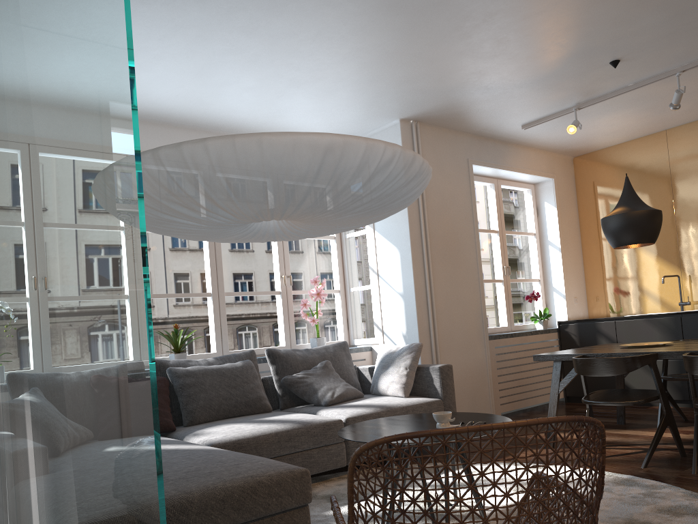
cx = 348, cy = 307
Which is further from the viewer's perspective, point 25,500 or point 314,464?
point 314,464

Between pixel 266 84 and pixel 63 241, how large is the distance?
3562 millimetres

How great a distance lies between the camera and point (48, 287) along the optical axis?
4.02 feet

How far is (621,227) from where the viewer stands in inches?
169

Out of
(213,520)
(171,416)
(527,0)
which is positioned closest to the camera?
(213,520)

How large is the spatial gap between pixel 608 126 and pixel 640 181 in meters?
0.87

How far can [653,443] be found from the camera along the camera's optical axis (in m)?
3.67

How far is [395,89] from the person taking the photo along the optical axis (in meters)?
4.63

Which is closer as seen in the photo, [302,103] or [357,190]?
[357,190]

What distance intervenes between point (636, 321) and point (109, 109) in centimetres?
594

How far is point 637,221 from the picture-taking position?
166 inches

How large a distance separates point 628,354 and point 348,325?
109 inches

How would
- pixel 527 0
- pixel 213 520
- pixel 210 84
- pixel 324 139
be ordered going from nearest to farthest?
pixel 324 139 → pixel 213 520 → pixel 527 0 → pixel 210 84

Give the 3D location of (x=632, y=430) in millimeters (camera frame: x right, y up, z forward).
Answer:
(2236, -972, 4747)

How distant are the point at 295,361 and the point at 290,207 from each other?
2.55 metres

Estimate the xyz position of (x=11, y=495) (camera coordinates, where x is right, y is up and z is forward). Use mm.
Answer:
(-900, -502, 1609)

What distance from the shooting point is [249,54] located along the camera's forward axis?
12.7 ft

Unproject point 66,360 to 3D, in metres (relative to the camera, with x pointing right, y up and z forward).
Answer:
(-0.54, -0.10, 1.14)

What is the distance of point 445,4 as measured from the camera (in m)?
3.47

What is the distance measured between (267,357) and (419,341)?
1.36 m

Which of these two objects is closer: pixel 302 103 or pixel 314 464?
pixel 314 464

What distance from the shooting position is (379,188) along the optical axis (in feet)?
7.76

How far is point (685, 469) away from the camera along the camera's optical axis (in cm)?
352
